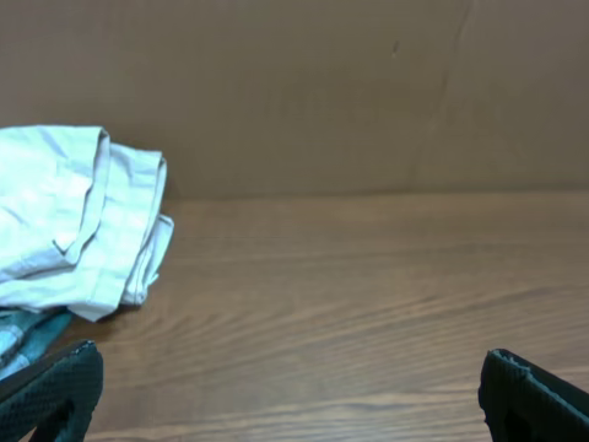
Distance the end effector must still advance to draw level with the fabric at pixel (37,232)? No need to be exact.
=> Approx. 0.28 m.
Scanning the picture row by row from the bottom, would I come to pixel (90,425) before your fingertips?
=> Yes.
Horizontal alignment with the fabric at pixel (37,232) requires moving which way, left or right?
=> Left.
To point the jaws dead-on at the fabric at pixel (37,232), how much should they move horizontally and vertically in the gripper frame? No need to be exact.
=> Left 0.26 m, then down 0.11 m.
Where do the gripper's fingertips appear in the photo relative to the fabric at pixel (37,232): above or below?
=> Below.
